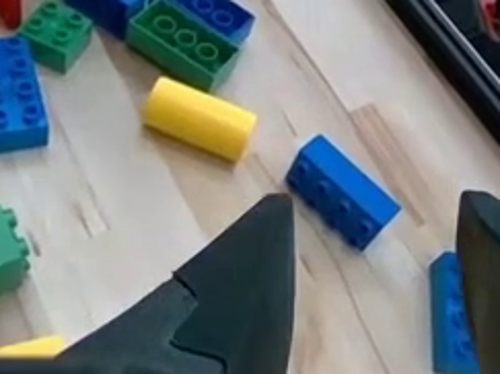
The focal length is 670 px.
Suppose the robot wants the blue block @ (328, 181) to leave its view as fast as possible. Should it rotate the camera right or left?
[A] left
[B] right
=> [A]
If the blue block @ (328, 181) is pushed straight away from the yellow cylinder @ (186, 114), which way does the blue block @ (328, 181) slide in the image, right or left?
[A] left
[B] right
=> [B]
